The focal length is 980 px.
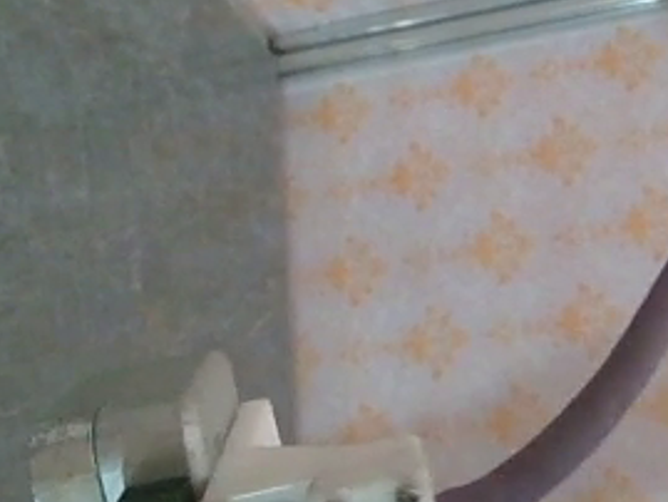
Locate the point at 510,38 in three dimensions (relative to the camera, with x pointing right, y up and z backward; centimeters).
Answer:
(15.0, 18.0, -82.1)

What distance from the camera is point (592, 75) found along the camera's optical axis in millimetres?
790

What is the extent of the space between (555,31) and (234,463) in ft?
2.416

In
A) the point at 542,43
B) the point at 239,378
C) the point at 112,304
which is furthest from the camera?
the point at 542,43

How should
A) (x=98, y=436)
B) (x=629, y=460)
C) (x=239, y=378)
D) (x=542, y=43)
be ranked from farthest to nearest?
(x=542, y=43), (x=629, y=460), (x=239, y=378), (x=98, y=436)

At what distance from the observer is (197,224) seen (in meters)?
0.625

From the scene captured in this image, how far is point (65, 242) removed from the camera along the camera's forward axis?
19.18 inches

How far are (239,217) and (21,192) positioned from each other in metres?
0.244

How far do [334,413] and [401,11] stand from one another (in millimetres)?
341

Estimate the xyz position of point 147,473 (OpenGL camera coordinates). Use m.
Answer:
(-0.024, -0.030, -0.134)

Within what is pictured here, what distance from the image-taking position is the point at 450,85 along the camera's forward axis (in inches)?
32.72

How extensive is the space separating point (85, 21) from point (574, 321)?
1.367ft

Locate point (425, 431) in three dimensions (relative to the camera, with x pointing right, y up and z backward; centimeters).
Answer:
(7.3, -14.1, -76.0)

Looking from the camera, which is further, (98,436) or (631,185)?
(631,185)

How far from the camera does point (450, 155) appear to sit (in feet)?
2.672

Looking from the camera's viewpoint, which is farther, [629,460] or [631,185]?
[631,185]

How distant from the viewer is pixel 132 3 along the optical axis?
1.948 ft

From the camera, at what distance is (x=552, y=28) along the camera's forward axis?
80.9cm

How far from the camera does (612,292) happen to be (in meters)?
0.739

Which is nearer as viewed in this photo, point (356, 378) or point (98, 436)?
point (98, 436)

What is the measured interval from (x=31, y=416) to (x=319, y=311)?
0.397 m

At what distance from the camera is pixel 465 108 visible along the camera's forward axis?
0.820 m

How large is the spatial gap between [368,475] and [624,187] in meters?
0.682
